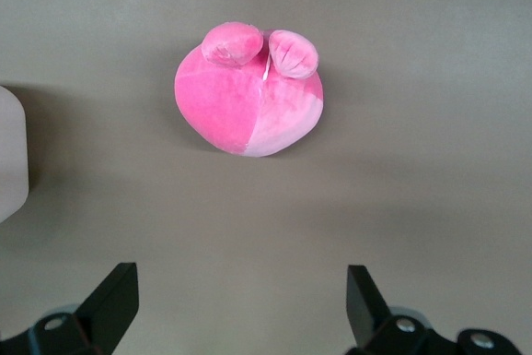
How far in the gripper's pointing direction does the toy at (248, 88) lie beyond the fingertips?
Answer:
about 0.221 metres
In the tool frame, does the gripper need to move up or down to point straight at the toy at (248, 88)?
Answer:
up
